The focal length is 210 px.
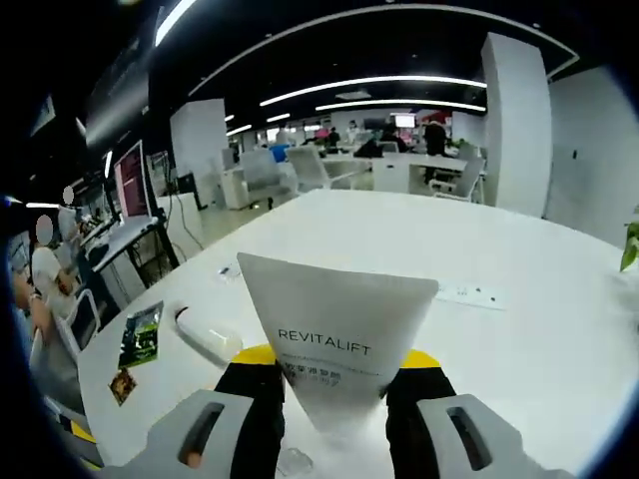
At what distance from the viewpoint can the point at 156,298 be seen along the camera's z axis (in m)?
0.347

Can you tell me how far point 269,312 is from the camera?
0.205 ft

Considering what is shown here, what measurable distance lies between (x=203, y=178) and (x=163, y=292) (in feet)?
13.474

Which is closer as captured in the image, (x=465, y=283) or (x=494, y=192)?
(x=465, y=283)

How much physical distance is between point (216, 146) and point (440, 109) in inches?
201.96

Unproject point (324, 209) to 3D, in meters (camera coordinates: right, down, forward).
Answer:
(-0.027, -0.144, 0.729)

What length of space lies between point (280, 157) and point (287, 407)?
9.205 feet

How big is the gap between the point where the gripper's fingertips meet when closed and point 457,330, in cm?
21.0

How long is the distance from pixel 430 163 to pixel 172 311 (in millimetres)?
2330

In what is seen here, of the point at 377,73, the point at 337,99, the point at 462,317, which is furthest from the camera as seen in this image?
the point at 337,99

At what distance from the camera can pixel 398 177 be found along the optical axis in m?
1.919

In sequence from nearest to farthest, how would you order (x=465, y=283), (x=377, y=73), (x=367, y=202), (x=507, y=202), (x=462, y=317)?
(x=462, y=317), (x=465, y=283), (x=367, y=202), (x=507, y=202), (x=377, y=73)

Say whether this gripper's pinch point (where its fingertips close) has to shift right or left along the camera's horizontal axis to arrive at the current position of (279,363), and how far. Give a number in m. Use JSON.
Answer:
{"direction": "left", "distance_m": 0.034}

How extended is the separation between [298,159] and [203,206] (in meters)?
2.976

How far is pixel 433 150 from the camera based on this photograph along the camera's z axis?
3.076m

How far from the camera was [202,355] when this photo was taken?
23.7 centimetres

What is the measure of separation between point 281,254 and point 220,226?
2606 mm

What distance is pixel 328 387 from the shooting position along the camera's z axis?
71 mm

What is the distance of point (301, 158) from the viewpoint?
170.0 centimetres

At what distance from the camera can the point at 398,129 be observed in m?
3.947

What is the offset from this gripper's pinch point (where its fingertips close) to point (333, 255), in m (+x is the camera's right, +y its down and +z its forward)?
(-0.008, -0.043, 0.323)

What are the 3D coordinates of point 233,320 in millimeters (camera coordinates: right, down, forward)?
(-161, 114, 301)

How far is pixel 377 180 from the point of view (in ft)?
6.659

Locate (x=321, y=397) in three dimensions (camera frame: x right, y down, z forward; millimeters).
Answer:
(-5, 64, 76)

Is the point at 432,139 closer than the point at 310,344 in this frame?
No

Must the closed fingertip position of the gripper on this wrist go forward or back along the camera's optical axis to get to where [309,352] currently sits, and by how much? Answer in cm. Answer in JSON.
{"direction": "back", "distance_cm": 6.3}

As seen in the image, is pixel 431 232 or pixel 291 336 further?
pixel 431 232
